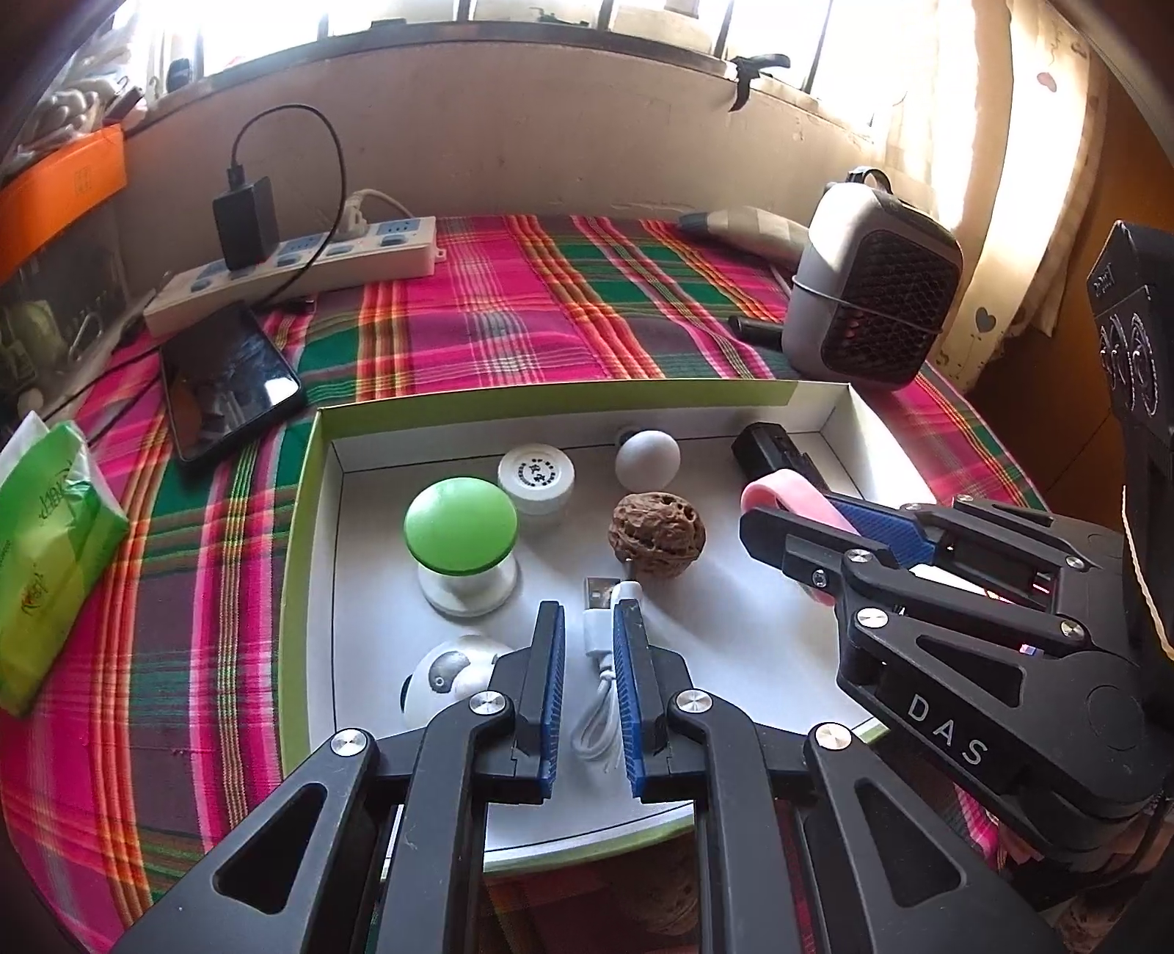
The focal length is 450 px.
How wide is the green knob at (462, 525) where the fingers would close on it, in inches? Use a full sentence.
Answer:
The green knob at (462, 525) is approximately 1.3 in in width.
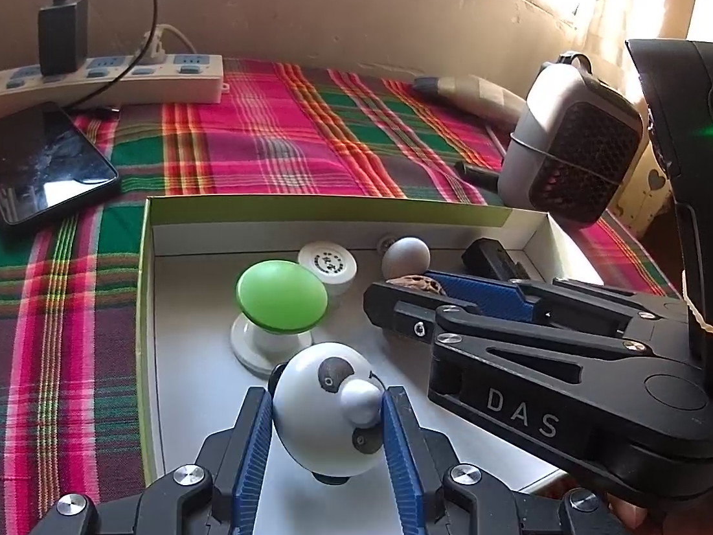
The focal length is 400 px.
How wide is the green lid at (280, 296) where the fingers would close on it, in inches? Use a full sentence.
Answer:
The green lid at (280, 296) is approximately 1.3 in in width.
